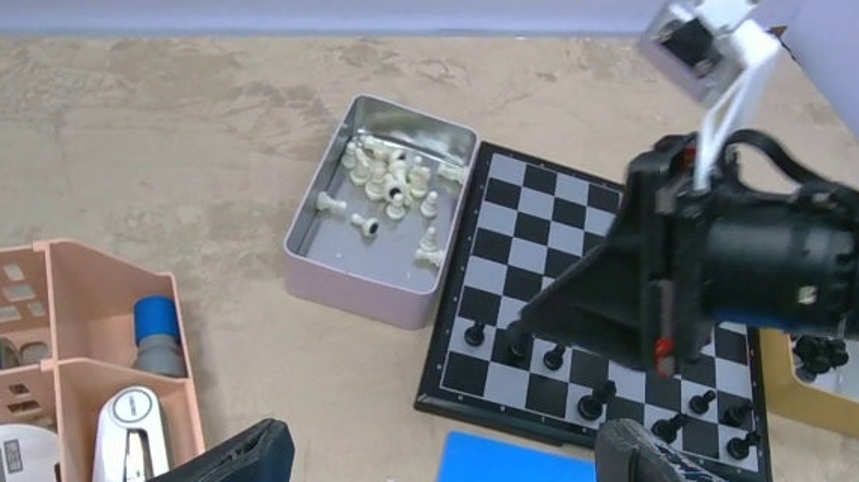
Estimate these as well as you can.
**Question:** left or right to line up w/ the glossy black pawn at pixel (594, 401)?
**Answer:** right

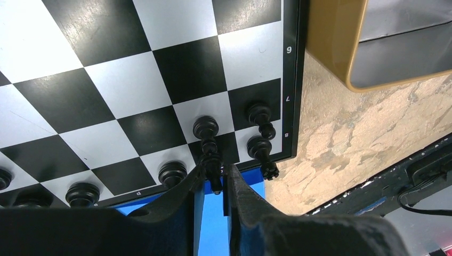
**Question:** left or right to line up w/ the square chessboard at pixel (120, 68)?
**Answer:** left

